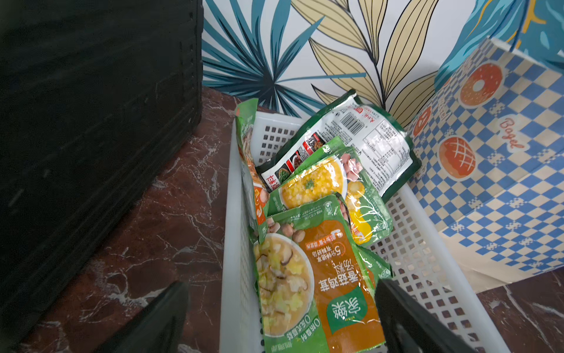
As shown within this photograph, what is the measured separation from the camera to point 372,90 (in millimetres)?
495

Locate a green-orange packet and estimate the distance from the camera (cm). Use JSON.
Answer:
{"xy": [320, 275], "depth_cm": 22.5}

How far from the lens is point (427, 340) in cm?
6.3

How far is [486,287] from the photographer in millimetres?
308

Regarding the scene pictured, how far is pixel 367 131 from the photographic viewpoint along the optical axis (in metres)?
0.288

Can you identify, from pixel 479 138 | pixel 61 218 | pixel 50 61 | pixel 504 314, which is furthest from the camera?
pixel 504 314

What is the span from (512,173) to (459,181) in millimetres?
45

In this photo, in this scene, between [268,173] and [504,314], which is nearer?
[268,173]

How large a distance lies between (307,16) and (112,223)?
473 mm

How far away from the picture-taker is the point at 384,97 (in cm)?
50.5

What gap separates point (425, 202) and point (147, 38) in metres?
0.381

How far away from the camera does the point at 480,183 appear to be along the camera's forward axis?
22.8cm

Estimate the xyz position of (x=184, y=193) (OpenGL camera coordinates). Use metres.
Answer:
(-0.147, -0.026, -0.301)

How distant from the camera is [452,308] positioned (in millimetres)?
220

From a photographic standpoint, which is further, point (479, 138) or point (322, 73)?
point (322, 73)

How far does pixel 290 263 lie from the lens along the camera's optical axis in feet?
0.762

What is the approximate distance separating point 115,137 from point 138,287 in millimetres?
152

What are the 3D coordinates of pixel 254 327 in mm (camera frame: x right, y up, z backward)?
(-30, -160, -223)
